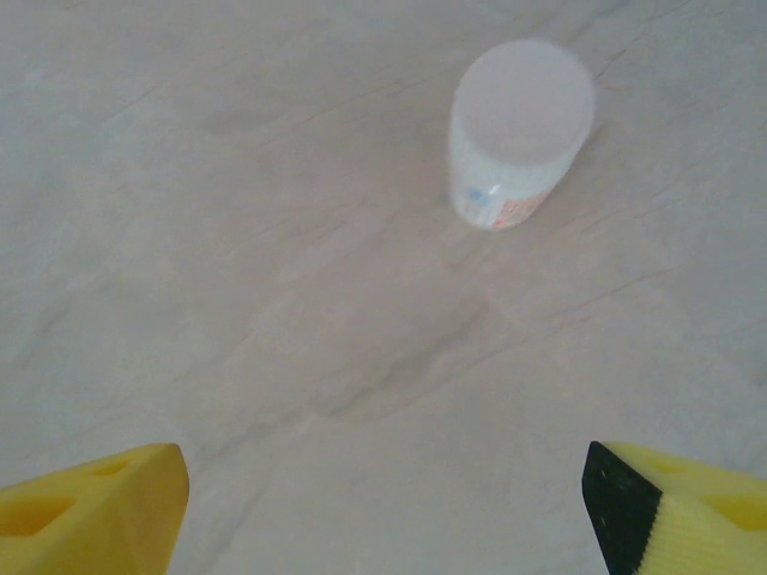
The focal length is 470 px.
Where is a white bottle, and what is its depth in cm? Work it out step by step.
Location: (521, 133)
Edges: (453, 98), (569, 168)
Apparent size = √((569 − 453)² + (168 − 98)²) = 135 px
True size ≈ 4.1 cm
Depth = focal length × true size / apparent size = 470 × 4.1 / 135 = 14.3 cm
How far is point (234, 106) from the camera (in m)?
0.239
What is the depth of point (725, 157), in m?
0.206
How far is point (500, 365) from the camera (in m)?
0.213
